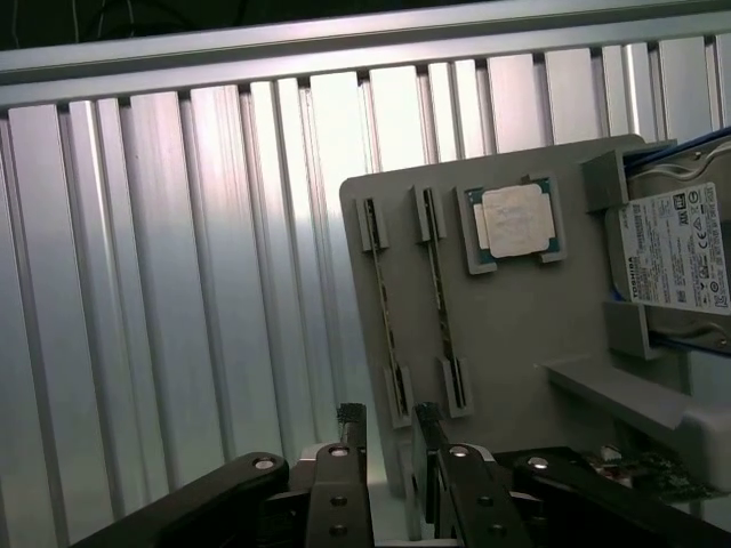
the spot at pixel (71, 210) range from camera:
30 centimeters.
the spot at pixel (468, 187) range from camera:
28 centimeters.
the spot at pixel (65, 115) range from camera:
30 centimeters.
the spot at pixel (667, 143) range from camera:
25 centimeters.
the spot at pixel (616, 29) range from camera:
30 centimeters.
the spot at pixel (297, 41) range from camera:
29 centimeters.
